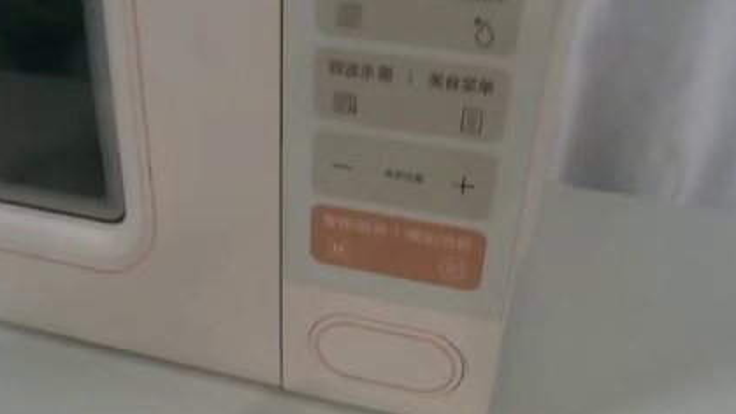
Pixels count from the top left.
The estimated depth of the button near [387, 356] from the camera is 25.1cm.
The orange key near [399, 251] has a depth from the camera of 22.9cm.
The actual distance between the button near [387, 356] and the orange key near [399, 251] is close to 4.5cm.
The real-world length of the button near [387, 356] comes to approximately 5.5cm.
